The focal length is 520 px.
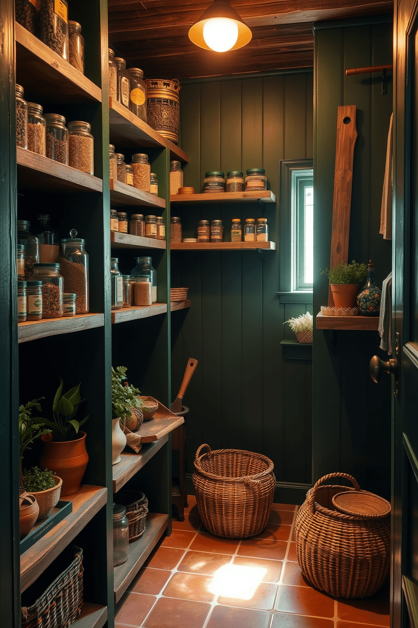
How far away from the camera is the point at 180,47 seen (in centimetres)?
274

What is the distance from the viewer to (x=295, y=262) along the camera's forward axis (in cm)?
324

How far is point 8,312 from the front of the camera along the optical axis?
3.38 ft

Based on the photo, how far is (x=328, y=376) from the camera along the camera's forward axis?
261 cm

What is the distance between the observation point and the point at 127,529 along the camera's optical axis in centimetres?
231

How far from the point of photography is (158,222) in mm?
2676

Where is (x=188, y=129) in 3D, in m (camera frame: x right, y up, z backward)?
(-0.13, 1.15, -3.26)

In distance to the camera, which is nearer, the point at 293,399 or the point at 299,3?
the point at 299,3

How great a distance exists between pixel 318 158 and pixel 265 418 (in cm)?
158

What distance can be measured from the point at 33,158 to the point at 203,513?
6.74 feet

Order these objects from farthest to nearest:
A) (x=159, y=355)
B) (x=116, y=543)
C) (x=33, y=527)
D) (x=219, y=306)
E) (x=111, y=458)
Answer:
(x=219, y=306)
(x=159, y=355)
(x=116, y=543)
(x=111, y=458)
(x=33, y=527)

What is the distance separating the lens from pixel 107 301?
1868mm

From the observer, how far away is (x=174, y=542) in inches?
108

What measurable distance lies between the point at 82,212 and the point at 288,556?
193 cm

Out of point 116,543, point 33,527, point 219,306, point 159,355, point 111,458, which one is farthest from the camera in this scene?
point 219,306

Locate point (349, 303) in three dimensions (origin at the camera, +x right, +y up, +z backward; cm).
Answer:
(65, 5, -241)

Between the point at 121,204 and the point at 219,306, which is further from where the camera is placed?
the point at 219,306

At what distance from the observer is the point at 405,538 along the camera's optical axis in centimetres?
111

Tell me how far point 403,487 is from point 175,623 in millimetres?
1394

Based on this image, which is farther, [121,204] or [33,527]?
[121,204]

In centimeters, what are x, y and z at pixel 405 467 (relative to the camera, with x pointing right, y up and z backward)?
(42, -32, -111)

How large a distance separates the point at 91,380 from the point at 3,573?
91 centimetres

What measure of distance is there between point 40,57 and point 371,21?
68.5 inches
